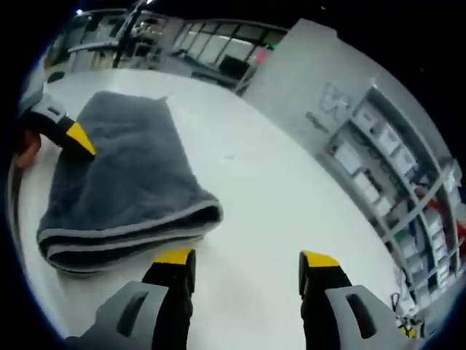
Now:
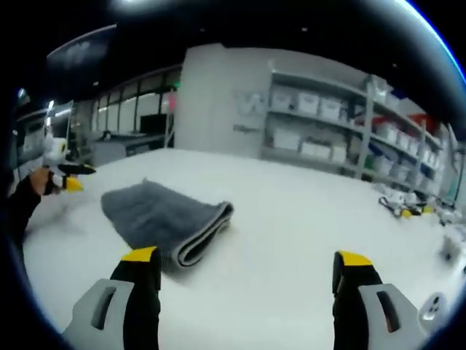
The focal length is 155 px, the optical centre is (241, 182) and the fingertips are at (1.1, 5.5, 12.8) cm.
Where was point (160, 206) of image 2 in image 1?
[133, 137]
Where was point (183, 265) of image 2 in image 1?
[49, 262]
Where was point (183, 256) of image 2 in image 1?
[55, 250]
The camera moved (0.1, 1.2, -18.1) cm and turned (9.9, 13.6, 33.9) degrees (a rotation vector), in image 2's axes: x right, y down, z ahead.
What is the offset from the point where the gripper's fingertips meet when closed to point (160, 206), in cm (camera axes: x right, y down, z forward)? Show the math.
Match in image 1: (133, 137)
Lens distortion: too large to triangulate
Estimated depth ≈ 29.5 cm
Right of the camera ≈ -17.3 cm
Down from the camera ≈ 5.2 cm
From the fingertips = (right, down, depth) - fingertips = (-17.3, 5.2, 29.5) - (1.1, 5.5, 12.8) = (-18.4, -0.3, 16.7) cm
Is that point where the fingertips would close? no
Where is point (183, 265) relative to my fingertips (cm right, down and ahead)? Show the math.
Match in image 1: (49, 262)
Lens distortion: too large to triangulate
Estimated depth ≈ 17.8 cm
Right of the camera ≈ -8.0 cm
Down from the camera ≈ 11.2 cm
From the fingertips = (right, down, depth) - fingertips = (-8.0, 11.2, 17.8) - (1.1, 5.5, 12.8) = (-9.1, 5.7, 5.0) cm
Is that point where the fingertips would close? no
